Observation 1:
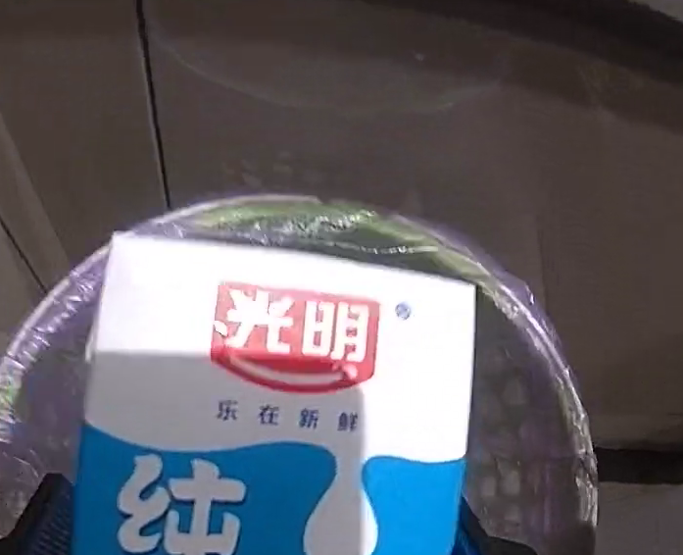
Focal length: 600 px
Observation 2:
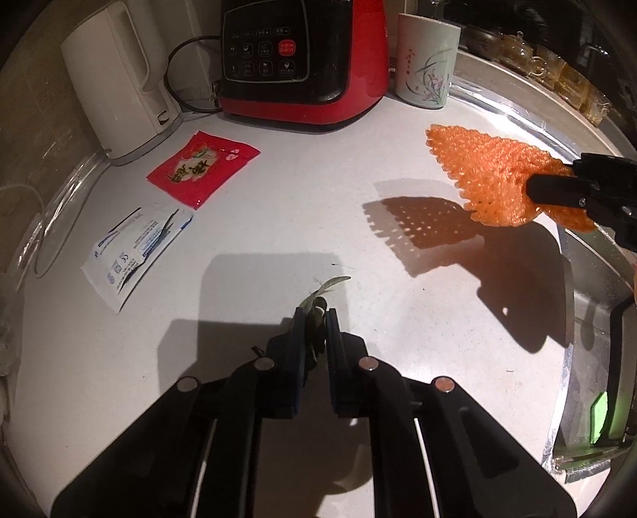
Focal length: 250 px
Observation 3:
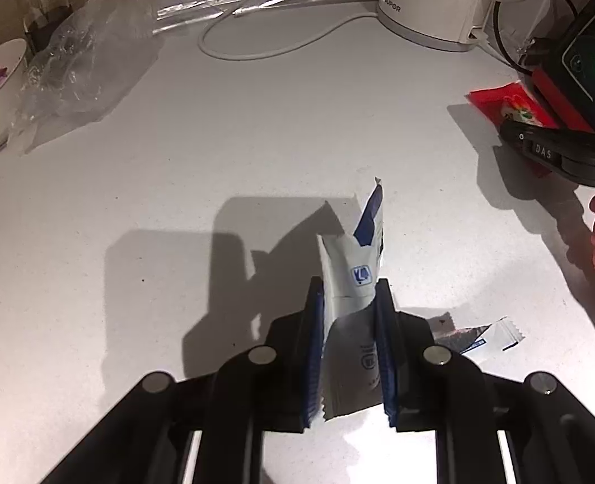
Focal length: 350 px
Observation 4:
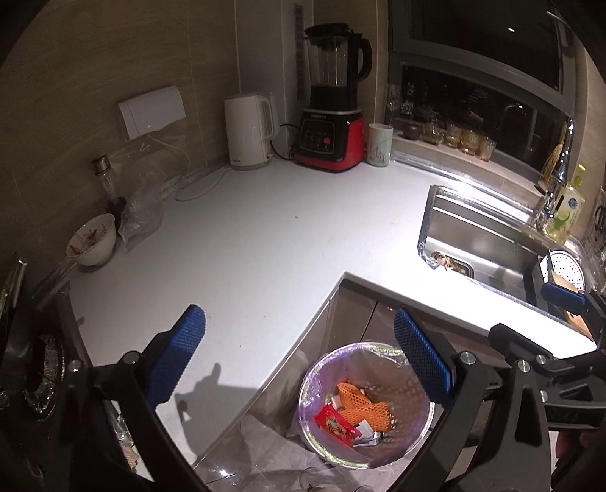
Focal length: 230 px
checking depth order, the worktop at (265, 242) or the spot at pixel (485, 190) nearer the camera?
the worktop at (265, 242)
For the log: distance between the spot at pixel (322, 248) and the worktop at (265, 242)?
11.3 centimetres
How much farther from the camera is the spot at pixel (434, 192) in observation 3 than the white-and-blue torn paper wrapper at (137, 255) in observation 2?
8.1 centimetres
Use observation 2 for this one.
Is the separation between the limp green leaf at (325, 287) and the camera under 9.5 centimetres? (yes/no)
no
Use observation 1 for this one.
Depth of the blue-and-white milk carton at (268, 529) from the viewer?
8.2 centimetres
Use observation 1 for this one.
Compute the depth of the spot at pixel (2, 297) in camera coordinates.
27.8 centimetres
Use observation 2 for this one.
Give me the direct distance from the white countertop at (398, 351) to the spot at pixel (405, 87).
32.8 centimetres
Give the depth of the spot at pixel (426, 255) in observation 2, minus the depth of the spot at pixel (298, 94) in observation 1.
-9.1 centimetres
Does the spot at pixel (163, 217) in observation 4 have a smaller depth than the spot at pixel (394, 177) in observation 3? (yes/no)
no
